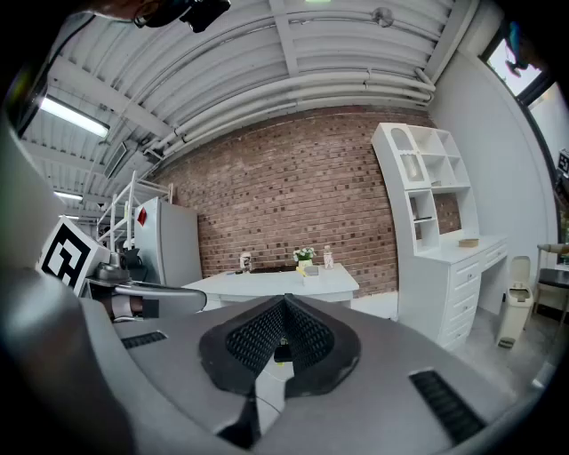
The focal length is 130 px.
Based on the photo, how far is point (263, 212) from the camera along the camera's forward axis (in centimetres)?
132.4

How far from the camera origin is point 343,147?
1.194 meters

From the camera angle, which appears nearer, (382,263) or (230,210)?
(382,263)

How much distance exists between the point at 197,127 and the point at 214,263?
1724 mm

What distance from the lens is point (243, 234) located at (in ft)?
4.455

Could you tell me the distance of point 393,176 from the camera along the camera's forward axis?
0.899m

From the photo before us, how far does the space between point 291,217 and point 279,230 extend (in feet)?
0.552

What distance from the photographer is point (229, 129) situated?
1455 mm

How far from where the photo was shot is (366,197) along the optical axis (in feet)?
3.716

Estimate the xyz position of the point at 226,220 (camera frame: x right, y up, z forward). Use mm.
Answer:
(-653, 102, 1407)

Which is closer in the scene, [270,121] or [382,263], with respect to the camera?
[382,263]

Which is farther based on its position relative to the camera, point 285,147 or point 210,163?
point 210,163

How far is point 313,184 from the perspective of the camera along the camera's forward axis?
1239 millimetres

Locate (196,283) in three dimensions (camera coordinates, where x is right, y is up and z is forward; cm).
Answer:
(-71.7, -43.1, 92.1)

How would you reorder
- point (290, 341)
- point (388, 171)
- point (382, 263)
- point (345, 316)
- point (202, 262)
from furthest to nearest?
1. point (202, 262)
2. point (382, 263)
3. point (388, 171)
4. point (290, 341)
5. point (345, 316)

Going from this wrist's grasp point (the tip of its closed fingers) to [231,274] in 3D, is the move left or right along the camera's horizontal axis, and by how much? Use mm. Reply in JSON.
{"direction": "left", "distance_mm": 508}

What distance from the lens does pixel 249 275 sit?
109.6 cm

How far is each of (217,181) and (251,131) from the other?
745mm

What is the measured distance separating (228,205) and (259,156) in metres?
0.644

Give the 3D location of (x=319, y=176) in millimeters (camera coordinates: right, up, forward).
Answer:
(328, 520, 1231)

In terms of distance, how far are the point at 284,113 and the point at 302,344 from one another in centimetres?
197.0

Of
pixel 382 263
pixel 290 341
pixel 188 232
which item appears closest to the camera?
pixel 290 341

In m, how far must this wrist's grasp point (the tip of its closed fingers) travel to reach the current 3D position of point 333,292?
0.600

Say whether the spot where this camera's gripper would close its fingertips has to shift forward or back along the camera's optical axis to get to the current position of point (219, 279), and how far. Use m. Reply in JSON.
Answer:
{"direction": "forward", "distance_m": 0.940}

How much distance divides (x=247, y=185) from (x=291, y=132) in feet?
2.525

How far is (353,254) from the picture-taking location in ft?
3.727

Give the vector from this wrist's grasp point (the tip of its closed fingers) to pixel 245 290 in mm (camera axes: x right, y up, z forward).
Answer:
(-232, -308, 647)
